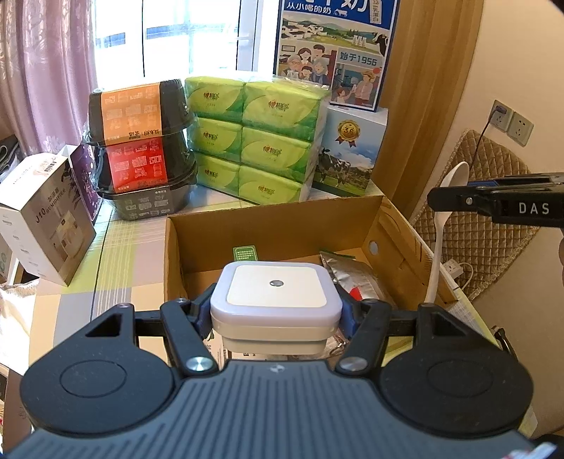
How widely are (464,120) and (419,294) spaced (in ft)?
2.606

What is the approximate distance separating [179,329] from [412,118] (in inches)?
34.12

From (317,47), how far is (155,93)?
0.304m

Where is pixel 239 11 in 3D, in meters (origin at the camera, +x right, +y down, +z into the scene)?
(-0.215, -1.206, 1.116)

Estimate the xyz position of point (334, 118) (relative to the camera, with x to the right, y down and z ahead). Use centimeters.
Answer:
(11.6, -21.4, 49.3)

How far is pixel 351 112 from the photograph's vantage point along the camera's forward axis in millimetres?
480

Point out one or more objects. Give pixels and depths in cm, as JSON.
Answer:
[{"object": "white square night-light", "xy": [276, 298], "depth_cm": 11.3}, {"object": "foil pouch", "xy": [356, 279], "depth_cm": 38.3}, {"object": "cardboard box", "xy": [275, 226], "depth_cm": 38.8}, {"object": "green tissue packs", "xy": [254, 138], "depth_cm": 45.5}]

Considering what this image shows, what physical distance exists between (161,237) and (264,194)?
0.219 metres

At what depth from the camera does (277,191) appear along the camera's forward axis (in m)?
0.506

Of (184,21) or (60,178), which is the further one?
(184,21)

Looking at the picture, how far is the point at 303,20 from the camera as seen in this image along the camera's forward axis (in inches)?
14.75

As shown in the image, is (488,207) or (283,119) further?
(283,119)

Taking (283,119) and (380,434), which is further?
(283,119)

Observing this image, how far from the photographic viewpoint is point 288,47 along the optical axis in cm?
41.5

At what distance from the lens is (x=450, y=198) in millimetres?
166

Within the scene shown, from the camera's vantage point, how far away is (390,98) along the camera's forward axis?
0.628 metres

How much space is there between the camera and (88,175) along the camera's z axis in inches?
16.54

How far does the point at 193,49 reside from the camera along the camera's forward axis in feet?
4.028
